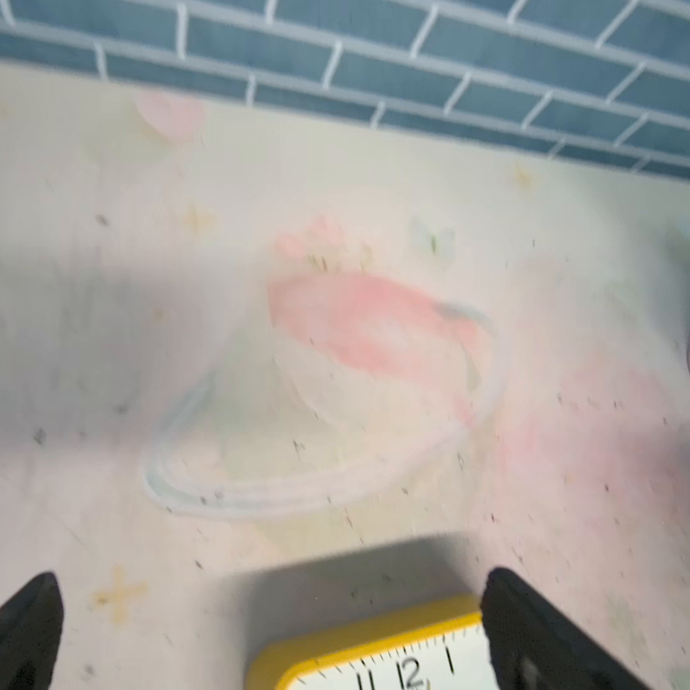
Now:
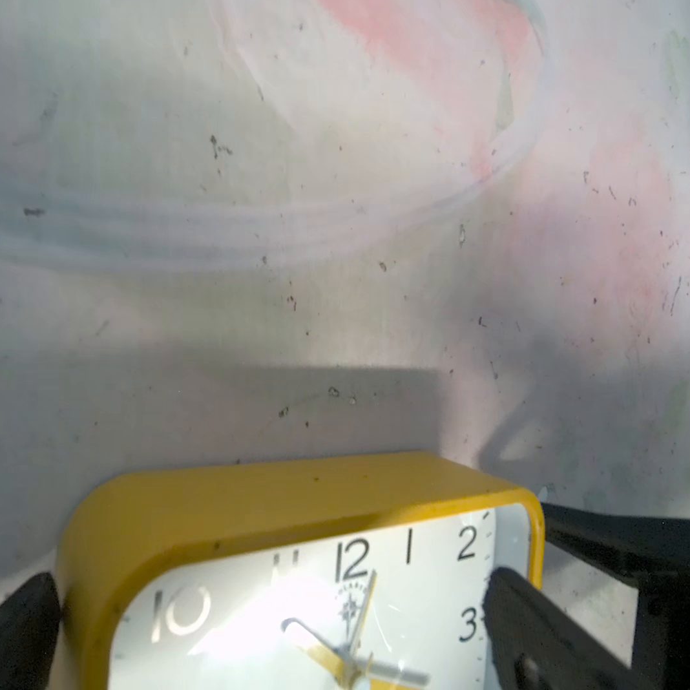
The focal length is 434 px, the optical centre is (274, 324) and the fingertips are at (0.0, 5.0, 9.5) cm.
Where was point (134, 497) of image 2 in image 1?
[276, 651]
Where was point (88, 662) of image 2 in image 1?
out of view
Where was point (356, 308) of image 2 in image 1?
[391, 520]
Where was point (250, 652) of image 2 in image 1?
out of view
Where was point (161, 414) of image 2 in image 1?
[282, 596]
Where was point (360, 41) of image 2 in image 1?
[366, 371]
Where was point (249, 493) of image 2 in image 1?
[333, 637]
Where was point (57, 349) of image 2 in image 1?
[231, 562]
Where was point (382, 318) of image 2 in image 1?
[411, 524]
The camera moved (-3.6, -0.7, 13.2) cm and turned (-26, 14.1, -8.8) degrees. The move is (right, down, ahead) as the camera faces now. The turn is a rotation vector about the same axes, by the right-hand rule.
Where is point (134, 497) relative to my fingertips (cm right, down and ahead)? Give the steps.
Match in image 1: (276, 651)
Lens distortion: small, but non-square pixels can throw off triangulation
Estimated depth ≈ 10.5 cm
Right of the camera ≈ -3.4 cm
Down from the camera ≈ 3.9 cm
Offset = (right, down, depth) - fingertips = (-3.4, 3.9, 10.5) - (0.0, 5.0, 9.5) = (-3.4, -1.1, 1.0) cm
Between the fingers? maybe
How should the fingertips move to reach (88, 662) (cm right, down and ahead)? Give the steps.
Match in image 1: out of view, so can't triangulate
Estimated depth ≈ 7.7 cm
Right of the camera ≈ -3.3 cm
Down from the camera ≈ 5.6 cm
Offset = (right, down, depth) - fingertips = (-3.3, 5.6, 7.7) - (0.0, 5.0, 9.5) = (-3.3, 0.6, -1.8) cm
Between the fingers? maybe
